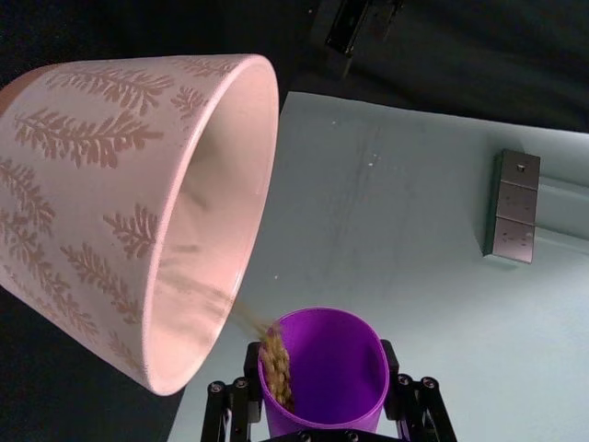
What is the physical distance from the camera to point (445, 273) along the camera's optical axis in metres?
0.790

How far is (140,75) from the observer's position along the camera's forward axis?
0.353 ft

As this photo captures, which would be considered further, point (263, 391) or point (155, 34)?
point (155, 34)

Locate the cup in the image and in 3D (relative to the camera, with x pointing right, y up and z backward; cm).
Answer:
[324,369], at (1.4, -6.7, -16.4)

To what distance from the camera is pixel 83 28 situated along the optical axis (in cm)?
15.1

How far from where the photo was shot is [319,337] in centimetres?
16.2

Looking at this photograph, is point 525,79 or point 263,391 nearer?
point 263,391

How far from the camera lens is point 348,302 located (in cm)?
77.0

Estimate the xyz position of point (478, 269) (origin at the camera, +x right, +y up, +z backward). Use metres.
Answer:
(0.406, -0.105, -0.794)

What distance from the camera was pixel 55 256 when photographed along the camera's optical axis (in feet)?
0.325

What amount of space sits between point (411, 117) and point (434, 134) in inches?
2.81

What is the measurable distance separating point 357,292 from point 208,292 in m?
0.621

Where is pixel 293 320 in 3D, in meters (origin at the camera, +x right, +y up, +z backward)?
(0.000, -0.043, -0.158)

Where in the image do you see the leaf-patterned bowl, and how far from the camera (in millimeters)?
(139, 231), 89 millimeters

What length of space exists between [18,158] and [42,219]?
0.069 ft

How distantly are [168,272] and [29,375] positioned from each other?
0.081 metres

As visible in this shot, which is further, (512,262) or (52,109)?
(512,262)

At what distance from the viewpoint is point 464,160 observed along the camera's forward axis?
87.0cm

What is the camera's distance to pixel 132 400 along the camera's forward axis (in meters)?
0.304
